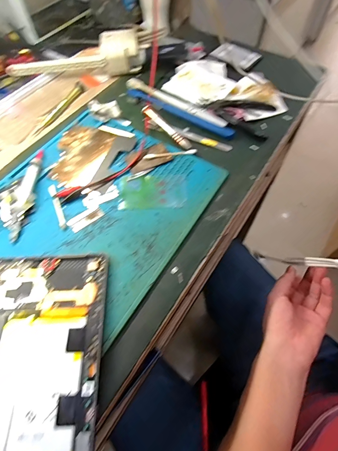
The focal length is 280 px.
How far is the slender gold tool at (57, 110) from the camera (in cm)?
44.4
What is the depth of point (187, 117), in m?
0.428
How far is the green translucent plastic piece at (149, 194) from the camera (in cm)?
35.6
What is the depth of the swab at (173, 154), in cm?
38.6
